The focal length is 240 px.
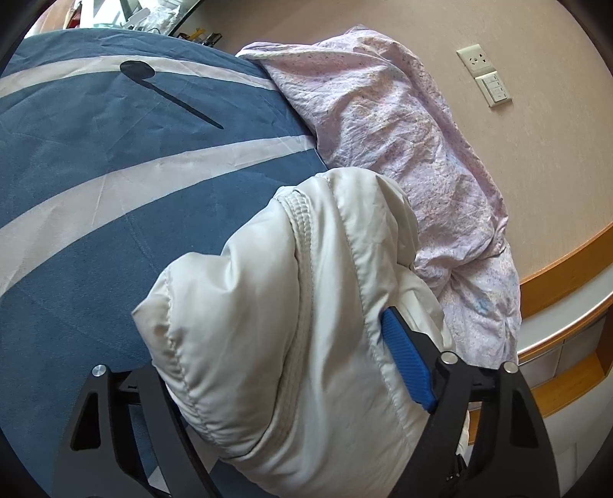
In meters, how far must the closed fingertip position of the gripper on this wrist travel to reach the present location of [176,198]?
0.105

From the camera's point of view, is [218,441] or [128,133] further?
[128,133]

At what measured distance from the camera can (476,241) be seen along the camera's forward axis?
0.410 meters

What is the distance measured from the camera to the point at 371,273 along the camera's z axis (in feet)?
0.368

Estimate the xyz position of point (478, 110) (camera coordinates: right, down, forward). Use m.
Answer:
(0.427, -0.343, 0.391)

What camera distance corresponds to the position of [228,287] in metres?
0.072

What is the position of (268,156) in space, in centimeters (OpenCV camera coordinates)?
(-4.1, -10.2, 24.5)

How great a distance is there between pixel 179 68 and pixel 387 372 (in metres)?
0.309

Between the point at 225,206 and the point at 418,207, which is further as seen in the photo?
the point at 418,207

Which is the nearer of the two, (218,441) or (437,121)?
(218,441)

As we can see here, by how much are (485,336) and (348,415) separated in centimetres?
62.3

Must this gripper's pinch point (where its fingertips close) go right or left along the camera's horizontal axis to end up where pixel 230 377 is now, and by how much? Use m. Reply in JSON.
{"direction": "left", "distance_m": 0.023}

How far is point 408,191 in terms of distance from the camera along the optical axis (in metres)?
0.374

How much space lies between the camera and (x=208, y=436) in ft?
0.198

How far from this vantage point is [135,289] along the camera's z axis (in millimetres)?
92

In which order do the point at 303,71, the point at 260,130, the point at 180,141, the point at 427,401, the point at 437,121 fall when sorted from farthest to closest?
1. the point at 437,121
2. the point at 303,71
3. the point at 260,130
4. the point at 180,141
5. the point at 427,401

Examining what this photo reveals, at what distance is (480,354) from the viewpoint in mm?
461

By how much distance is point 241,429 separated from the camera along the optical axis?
0.212 ft

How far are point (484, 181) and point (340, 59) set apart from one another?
1.290 ft

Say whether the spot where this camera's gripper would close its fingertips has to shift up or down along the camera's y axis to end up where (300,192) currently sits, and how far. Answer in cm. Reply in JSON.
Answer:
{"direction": "up", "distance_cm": 6.3}

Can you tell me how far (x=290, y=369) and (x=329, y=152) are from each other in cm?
36.7

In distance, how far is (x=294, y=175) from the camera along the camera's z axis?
277mm

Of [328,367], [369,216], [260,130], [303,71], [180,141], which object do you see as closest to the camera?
[328,367]

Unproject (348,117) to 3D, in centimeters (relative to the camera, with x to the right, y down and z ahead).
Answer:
(6.9, -21.7, 34.1)

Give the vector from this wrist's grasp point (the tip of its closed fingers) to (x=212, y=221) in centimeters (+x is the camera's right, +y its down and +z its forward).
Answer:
(-6.3, -5.3, 2.0)

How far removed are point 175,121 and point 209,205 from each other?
80 millimetres

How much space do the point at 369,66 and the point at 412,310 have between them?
436 mm
